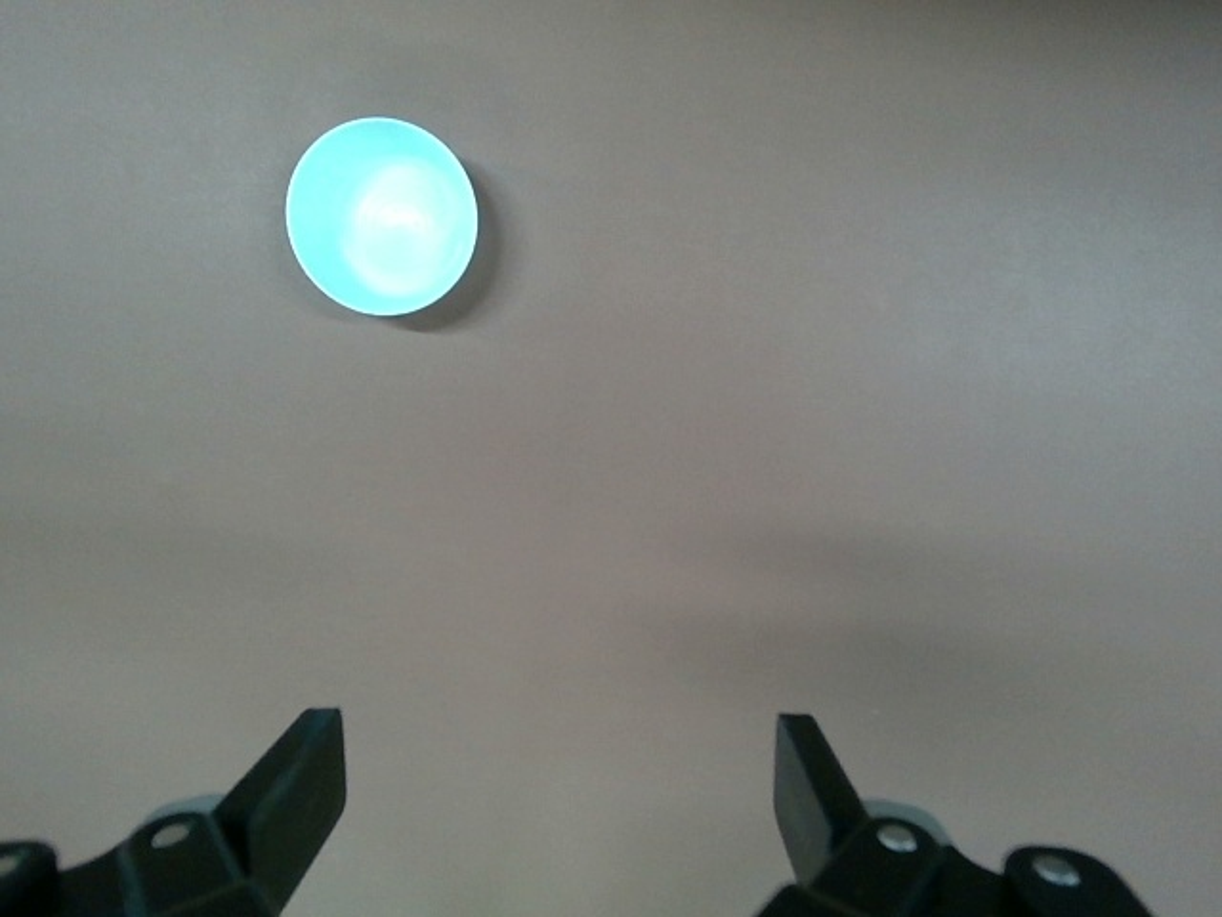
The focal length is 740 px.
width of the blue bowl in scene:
11.9 cm
